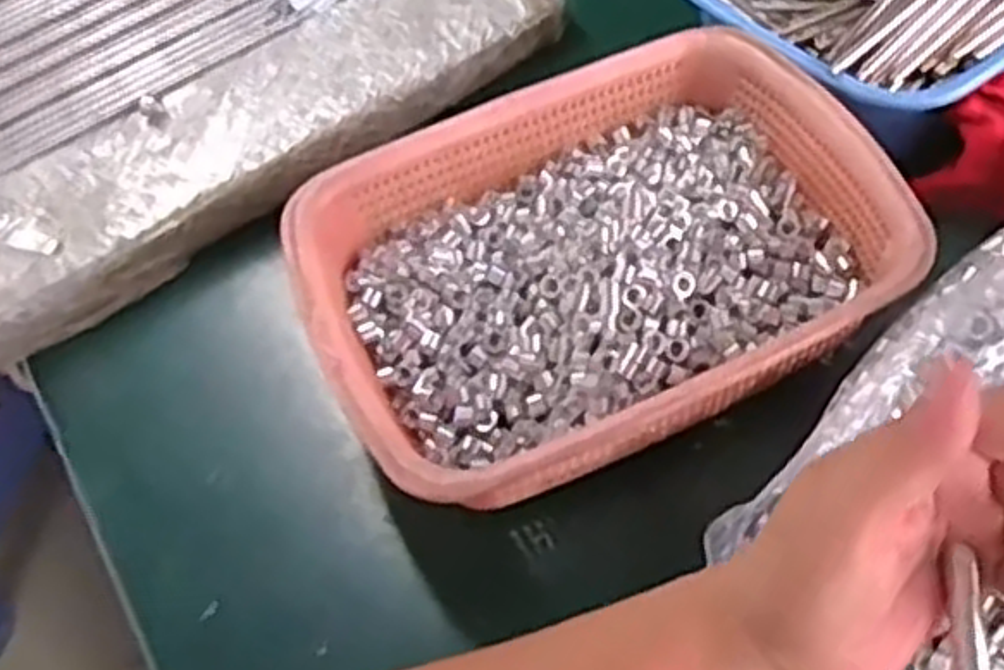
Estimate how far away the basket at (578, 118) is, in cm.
58.6
